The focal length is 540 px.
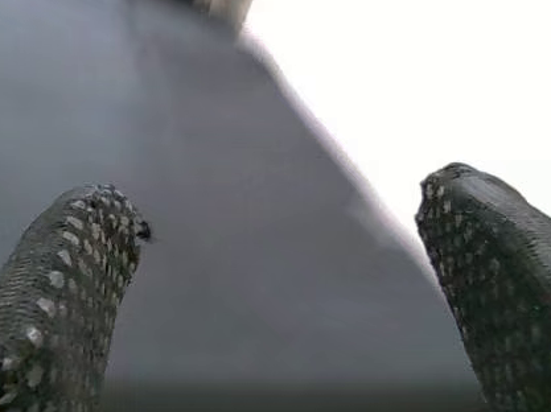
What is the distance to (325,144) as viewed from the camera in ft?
1.87

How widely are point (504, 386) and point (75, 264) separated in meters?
0.06

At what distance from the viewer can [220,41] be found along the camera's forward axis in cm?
76.9

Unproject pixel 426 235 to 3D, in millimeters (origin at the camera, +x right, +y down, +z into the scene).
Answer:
(27, 5, 101)

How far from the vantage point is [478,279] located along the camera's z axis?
8.2 cm

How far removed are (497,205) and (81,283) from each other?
0.06 metres

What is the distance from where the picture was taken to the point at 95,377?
79 millimetres

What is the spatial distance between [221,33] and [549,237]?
0.78m

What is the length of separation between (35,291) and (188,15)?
81.8 centimetres

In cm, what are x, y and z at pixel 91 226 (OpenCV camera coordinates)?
(-2.8, 0.3, 8.0)

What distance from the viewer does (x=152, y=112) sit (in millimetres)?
490

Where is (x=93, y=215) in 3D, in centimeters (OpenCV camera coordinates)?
(-2.9, 0.2, 8.2)

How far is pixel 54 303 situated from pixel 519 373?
0.06m

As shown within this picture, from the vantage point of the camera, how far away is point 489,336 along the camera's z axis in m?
0.08

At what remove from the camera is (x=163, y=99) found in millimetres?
527

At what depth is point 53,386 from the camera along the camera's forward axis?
6.2 cm

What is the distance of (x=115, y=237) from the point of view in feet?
0.29
